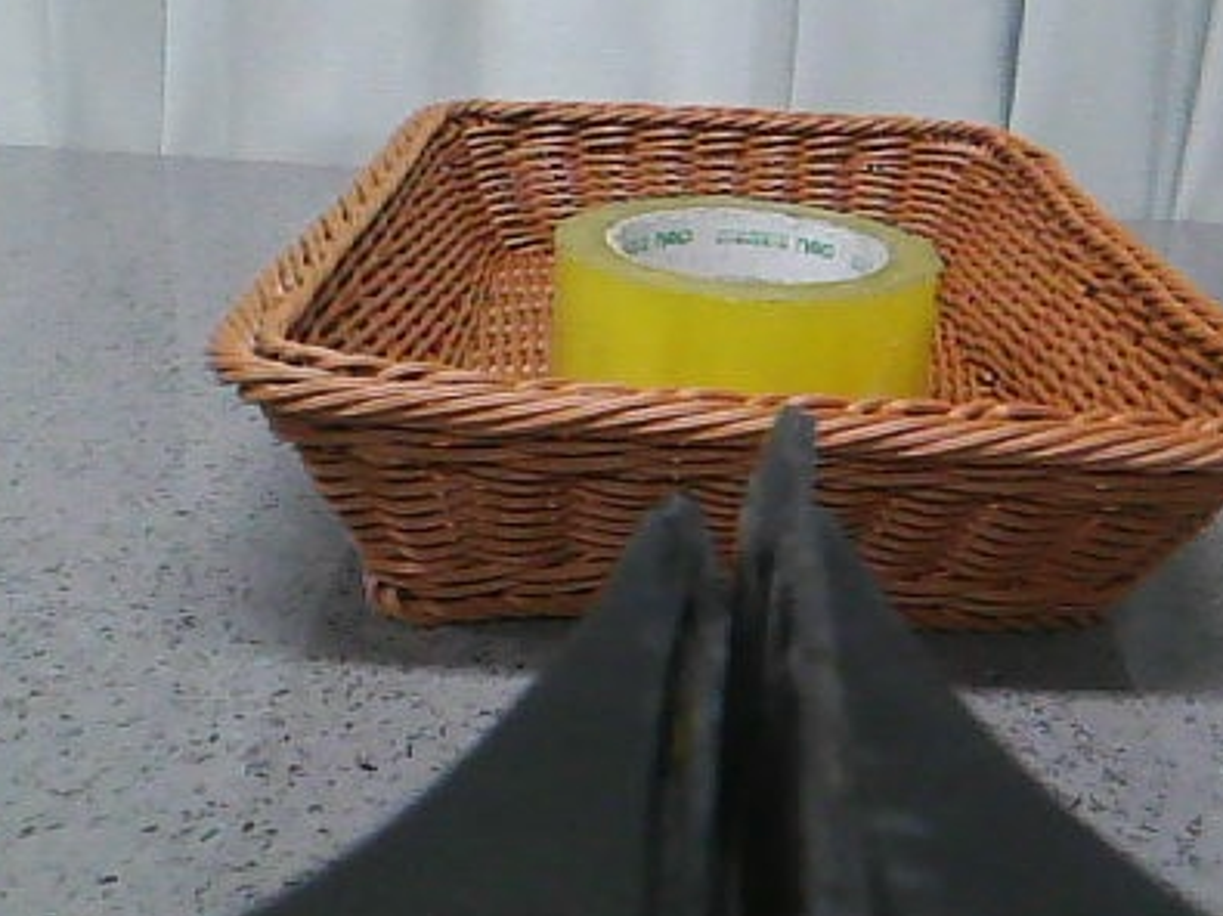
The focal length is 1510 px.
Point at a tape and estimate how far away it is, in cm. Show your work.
Position in the image: (726, 295)
Endpoints: (556, 284), (933, 305)
Span in the image = √((933 − 556)² + (305 − 284)²) = 378 px
Real span ≈ 10.4 cm
Distance = focal length × real span ÷ span in the image = 1510 × 10.4 ÷ 378 = 41.5 cm
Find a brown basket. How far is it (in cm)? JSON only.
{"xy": [444, 481], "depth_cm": 31.7}
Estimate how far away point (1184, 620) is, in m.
0.374
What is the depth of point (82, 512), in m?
0.388
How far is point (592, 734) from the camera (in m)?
0.078
